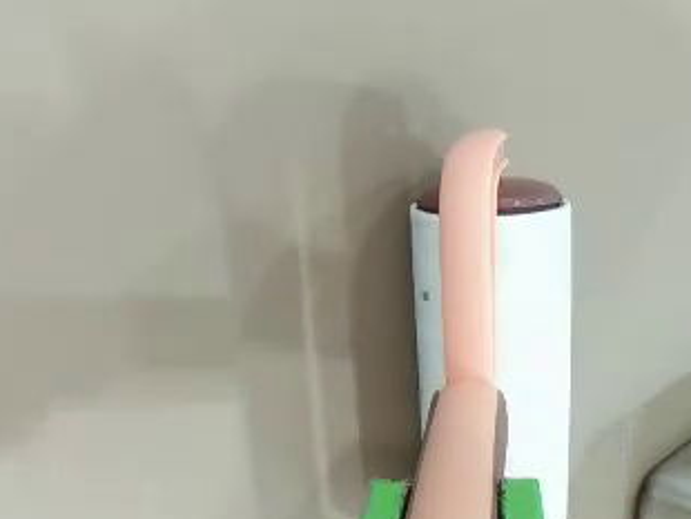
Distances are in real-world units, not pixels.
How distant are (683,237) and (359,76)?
8.09 inches

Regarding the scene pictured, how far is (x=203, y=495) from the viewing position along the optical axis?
0.653ft

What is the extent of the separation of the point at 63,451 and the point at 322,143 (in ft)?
0.327

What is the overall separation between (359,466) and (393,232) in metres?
0.069

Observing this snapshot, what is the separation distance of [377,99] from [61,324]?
0.342 ft

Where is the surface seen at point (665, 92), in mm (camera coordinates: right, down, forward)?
(135, -73, 323)

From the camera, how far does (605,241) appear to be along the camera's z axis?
0.999ft

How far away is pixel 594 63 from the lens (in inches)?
11.23

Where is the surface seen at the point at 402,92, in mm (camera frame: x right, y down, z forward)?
(15, -47, 225)

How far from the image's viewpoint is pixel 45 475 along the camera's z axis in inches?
6.69

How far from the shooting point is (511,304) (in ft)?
0.655

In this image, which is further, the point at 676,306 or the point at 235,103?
the point at 676,306

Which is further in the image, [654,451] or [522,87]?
[654,451]

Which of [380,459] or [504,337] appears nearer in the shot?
[504,337]

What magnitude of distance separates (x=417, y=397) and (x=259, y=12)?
124 millimetres

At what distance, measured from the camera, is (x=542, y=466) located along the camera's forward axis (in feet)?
0.702

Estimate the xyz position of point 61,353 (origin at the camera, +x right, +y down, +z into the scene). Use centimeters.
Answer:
(-6.3, 2.0, 17.0)

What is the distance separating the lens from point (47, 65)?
160 mm

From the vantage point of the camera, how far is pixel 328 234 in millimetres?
215

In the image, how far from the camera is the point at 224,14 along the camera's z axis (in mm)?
185

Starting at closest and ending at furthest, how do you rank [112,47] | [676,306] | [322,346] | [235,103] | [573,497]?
[112,47]
[235,103]
[322,346]
[573,497]
[676,306]

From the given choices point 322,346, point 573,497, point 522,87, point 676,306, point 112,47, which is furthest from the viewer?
point 676,306

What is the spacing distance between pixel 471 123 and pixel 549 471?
107 mm
